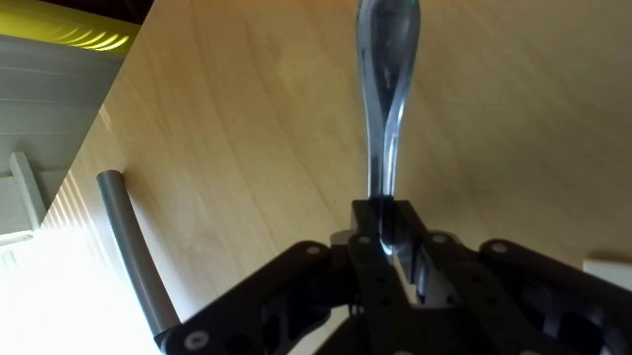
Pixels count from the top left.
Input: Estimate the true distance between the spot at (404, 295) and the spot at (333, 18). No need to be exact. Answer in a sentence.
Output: In the real scene, the spot at (404, 295) and the spot at (333, 18) are separated by 0.16 metres, point to point.
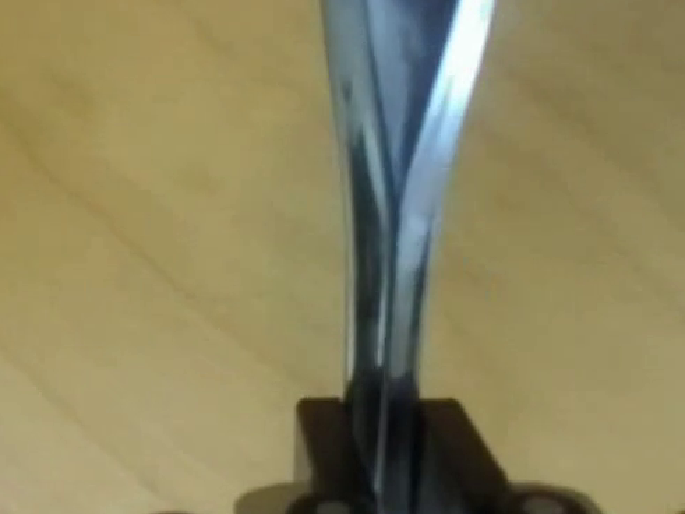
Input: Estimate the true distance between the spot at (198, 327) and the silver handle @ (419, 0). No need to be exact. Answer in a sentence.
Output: In the real scene, the spot at (198, 327) and the silver handle @ (419, 0) are separated by 0.11 metres, point to point.
